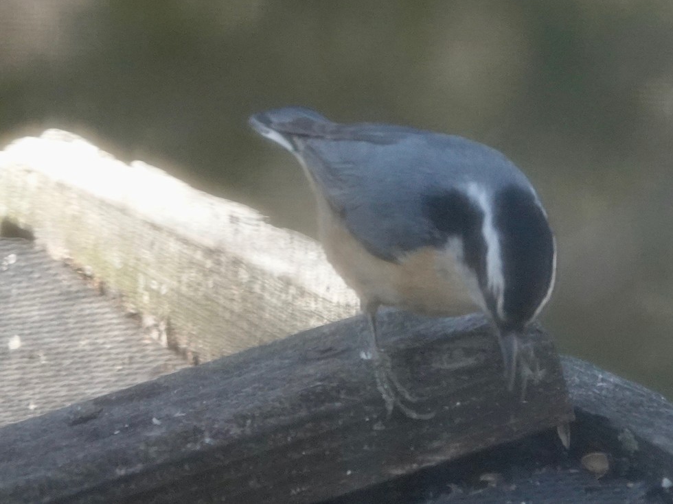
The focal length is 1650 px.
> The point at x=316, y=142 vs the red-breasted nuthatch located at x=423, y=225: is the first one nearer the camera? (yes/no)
No
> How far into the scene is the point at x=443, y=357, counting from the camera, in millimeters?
Approximately 428 millimeters
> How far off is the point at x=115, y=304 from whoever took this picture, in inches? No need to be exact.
Approximately 22 inches
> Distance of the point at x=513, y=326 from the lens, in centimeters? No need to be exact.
Approximately 42 centimeters
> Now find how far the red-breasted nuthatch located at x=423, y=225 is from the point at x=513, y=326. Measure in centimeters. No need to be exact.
Approximately 5 centimeters
